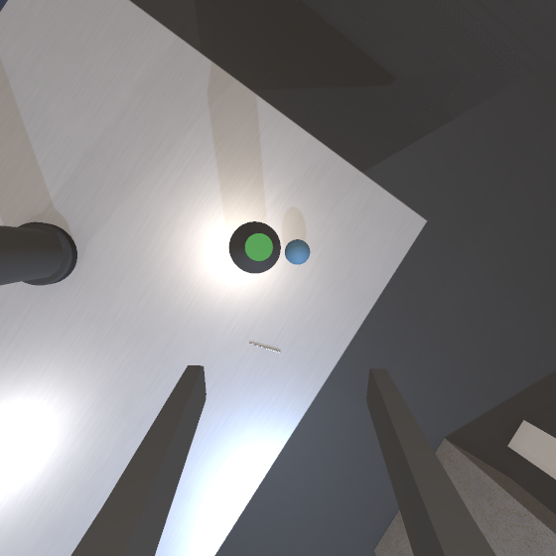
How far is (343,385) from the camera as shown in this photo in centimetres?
156.3

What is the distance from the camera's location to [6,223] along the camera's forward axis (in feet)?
1.587

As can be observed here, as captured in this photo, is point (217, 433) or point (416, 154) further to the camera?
point (416, 154)

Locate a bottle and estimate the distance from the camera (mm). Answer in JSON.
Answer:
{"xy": [254, 247], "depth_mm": 362}

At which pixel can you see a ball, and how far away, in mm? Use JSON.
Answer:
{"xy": [297, 251], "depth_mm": 508}

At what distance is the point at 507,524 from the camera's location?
1223 mm

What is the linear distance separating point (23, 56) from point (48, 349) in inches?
16.53

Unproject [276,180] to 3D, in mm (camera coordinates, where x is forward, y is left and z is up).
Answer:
(534, 2, 155)

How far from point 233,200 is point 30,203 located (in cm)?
29.2

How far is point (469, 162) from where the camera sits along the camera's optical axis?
156.7cm

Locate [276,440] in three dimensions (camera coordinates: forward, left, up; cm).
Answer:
(56.8, 0.3, -27.4)

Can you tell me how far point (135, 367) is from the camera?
1.724ft

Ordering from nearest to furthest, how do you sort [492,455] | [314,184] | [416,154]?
[314,184]
[416,154]
[492,455]

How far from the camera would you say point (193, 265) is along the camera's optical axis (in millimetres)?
526

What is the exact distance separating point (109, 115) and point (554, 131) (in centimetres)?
199.2

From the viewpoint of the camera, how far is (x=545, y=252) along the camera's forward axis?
1663mm

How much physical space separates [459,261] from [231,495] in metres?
1.465

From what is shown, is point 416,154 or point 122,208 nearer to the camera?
point 122,208

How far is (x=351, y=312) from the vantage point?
57.0 centimetres
